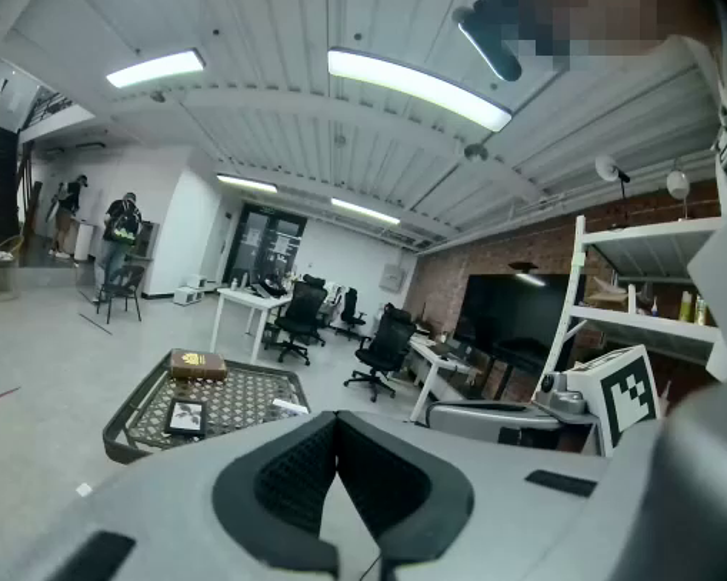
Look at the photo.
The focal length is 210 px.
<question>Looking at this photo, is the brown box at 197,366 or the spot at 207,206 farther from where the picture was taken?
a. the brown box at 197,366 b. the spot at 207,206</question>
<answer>b.</answer>
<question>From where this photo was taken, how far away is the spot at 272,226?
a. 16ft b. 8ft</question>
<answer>a.</answer>
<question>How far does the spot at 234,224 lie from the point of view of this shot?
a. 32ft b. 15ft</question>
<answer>b.</answer>
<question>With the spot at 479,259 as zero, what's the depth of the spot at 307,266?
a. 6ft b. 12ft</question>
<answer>a.</answer>
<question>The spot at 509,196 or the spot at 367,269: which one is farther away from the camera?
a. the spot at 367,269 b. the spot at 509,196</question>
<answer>a.</answer>
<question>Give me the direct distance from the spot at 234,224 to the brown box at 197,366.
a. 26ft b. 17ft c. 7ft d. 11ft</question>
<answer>b.</answer>
